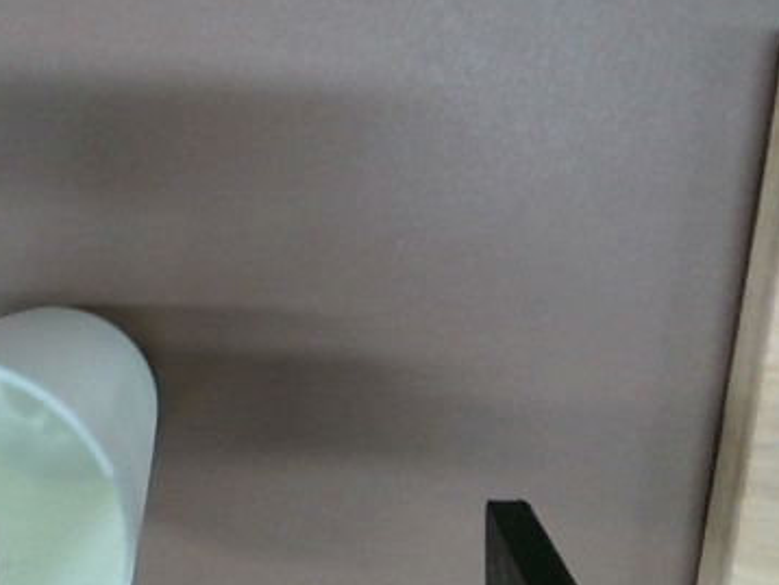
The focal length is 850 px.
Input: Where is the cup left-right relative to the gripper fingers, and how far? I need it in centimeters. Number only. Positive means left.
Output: 6.7
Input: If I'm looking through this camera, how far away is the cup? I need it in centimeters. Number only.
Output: 24.2
